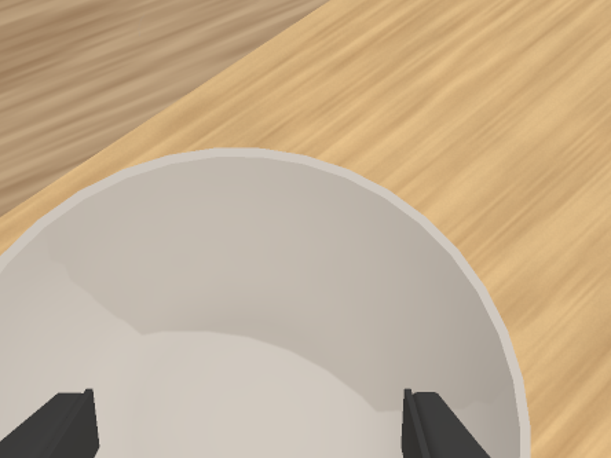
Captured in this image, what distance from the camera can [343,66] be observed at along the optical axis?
24.6 cm

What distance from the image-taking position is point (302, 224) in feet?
0.658

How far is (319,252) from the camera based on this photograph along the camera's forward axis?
0.666 feet

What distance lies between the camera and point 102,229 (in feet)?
0.612

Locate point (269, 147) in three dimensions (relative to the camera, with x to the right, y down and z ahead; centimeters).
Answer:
(-1.3, -3.0, 23.1)

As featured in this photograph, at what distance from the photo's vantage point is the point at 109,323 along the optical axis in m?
0.195

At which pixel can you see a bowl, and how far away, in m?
[230, 367], 0.199 m

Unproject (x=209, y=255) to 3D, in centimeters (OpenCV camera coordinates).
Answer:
(-3.1, 0.8, 20.3)

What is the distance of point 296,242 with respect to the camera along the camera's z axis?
203 millimetres

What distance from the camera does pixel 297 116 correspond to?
0.237m

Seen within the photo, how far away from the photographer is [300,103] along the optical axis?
23.9cm
